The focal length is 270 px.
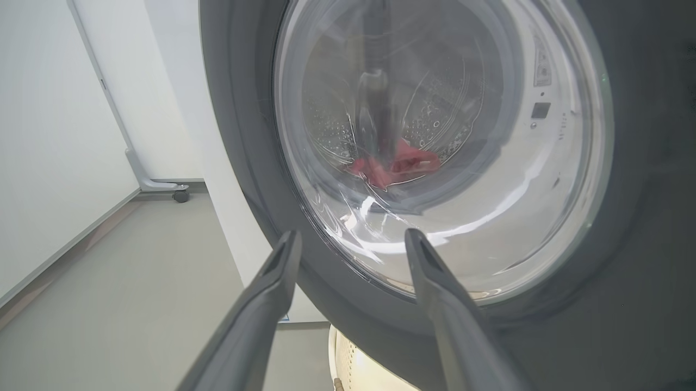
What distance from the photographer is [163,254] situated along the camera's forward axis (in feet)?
2.39

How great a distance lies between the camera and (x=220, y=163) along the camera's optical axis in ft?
1.13

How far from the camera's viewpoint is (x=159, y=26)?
0.820 feet

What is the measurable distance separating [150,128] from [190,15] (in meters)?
0.82

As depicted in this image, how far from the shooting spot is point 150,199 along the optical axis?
95.2cm

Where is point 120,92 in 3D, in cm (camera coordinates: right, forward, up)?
(-72.4, 83.0, 30.7)

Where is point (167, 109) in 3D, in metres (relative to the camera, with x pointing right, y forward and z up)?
(-0.584, 0.854, 0.254)

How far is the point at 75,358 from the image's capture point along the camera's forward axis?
19.16 inches

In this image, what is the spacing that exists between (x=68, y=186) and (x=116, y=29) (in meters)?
0.48

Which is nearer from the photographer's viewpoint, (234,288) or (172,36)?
(172,36)

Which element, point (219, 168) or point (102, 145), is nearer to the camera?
point (219, 168)

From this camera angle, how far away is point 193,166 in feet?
3.13

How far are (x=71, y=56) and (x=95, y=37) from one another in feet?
0.29

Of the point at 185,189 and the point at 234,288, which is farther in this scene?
the point at 185,189

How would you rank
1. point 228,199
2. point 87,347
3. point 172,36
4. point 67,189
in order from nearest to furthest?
point 172,36 < point 228,199 < point 87,347 < point 67,189

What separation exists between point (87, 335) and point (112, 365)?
4.46 inches

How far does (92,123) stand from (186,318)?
0.69m

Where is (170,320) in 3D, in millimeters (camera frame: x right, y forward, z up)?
(-381, 563, -288)

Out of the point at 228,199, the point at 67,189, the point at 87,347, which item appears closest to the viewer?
the point at 228,199

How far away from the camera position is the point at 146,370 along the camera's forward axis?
476 millimetres

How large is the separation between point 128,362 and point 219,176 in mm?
451

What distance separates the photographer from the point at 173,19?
250 mm

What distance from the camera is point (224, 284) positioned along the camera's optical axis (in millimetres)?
645
